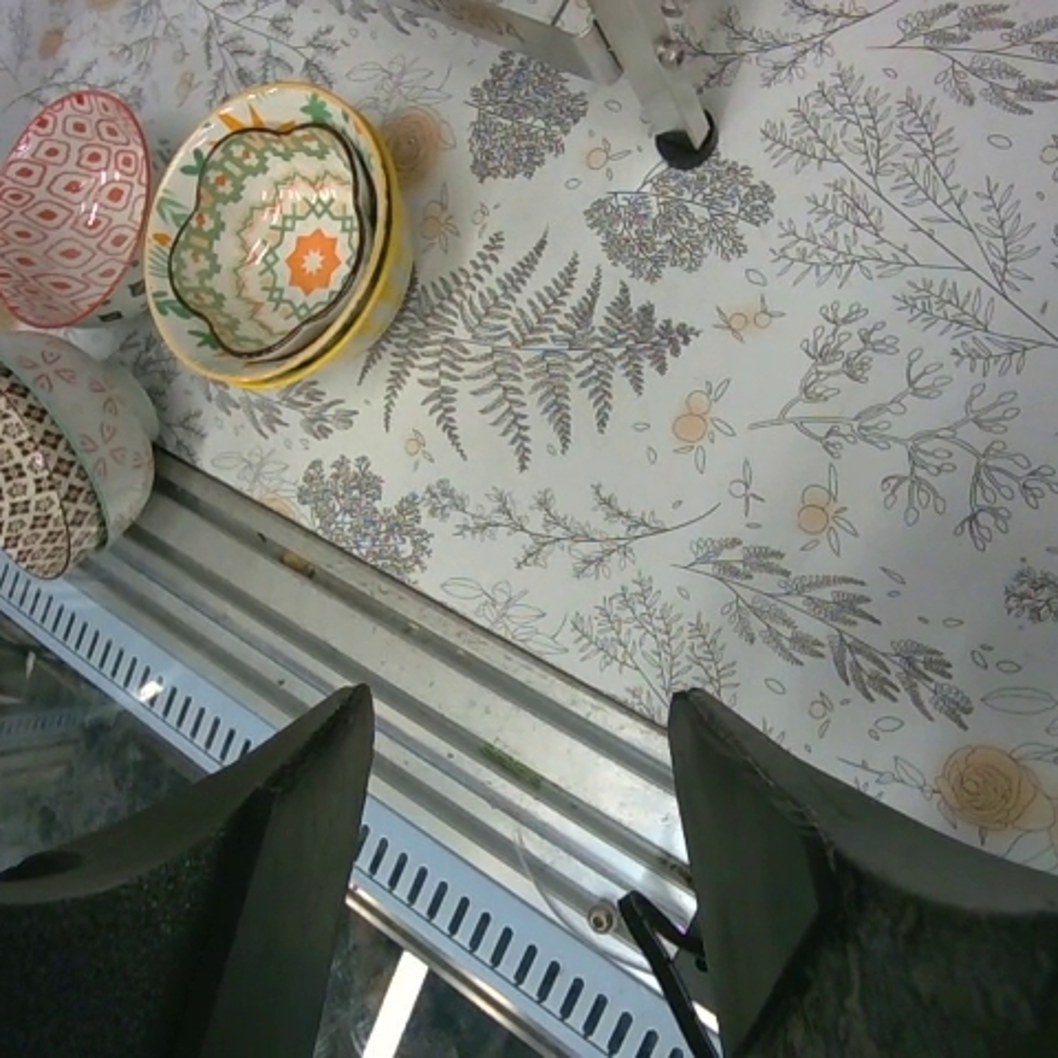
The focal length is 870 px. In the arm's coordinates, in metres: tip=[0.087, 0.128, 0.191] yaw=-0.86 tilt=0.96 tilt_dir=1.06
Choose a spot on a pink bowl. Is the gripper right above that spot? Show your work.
Pink bowl: pixel (67, 210)
Where the gripper would land: (744, 593)
Gap right in the picture ≈ -0.337 m
Gap up in the picture ≈ 0.190 m
Picture right, in the arm's axes = (cos(yaw), sin(yaw)) = (cos(-0.86), sin(-0.86)) = (0.652, -0.758)
Picture up, in the arm's axes = (-sin(yaw), cos(yaw)) = (0.758, 0.652)
Move = gap right * picture right + gap up * picture up = -0.337 * (0.652, -0.758) + 0.190 * (0.758, 0.652) = (-0.076, 0.379) m
Target = tip + move = (0.087, 0.128) + (-0.076, 0.379) = (0.011, 0.507) m
Distance to move = sqrt((-0.076)^2 + 0.379^2) = 0.387 m
Lined up (within 0.02 m)? 0.387 >= 0.02, so no
